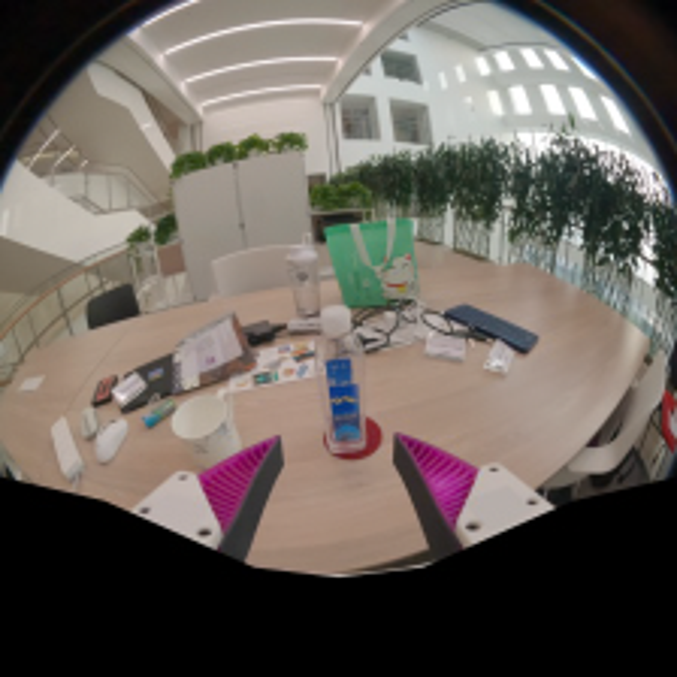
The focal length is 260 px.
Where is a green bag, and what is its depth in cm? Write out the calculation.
Position in the image: (355, 249)
Edge pixels: (334, 267), (412, 260)
Size in the image = √((412 - 334)² + (267 - 260)²) = 78 px
True size ≈ 23.4 cm
Depth = focal length · true size / size in the image = 260 · 23.4 / 78 = 78.0 cm
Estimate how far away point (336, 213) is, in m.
2.927
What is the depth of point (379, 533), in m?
0.242
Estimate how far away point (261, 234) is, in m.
2.712
